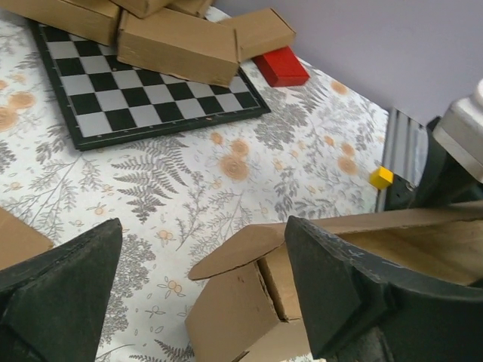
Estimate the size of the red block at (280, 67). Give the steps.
Actual span ≈ 7.8 cm
Edge pixels: (270, 52), (292, 85)
Apparent span = √((292 − 270)² + (85 − 52)²) = 40 px
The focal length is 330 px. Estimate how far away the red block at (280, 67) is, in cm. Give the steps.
Distance = focal length × actual span ÷ apparent span = 330 × 7.8 ÷ 40 = 64.3 cm
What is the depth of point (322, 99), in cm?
64.3
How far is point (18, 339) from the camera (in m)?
0.068
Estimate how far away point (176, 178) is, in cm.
43.6
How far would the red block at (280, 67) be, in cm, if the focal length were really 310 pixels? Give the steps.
Distance = focal length × actual span ÷ apparent span = 310 × 7.8 ÷ 40 = 60.5 cm
